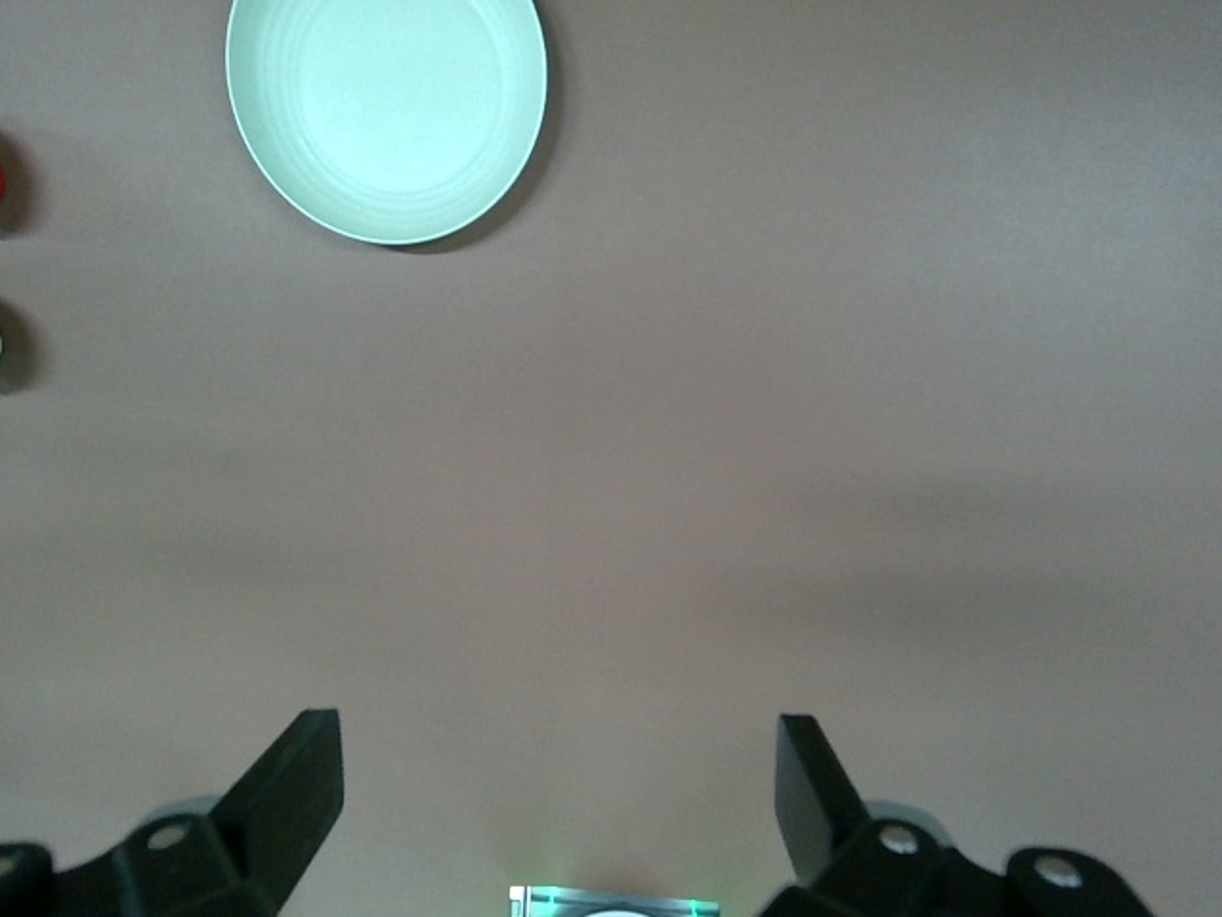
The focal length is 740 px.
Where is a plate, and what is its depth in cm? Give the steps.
Pixel: (388, 113)
Opposite edges: (237, 122), (541, 122)
Size in the image = 541 − 237 = 304 px
Actual size ≈ 21.7 cm
Distance from the camera = focal length × actual size ÷ size in the image = 740 × 21.7 ÷ 304 = 52.8 cm
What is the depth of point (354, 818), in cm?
66.1
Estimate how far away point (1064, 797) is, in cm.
61.8
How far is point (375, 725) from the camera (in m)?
0.64
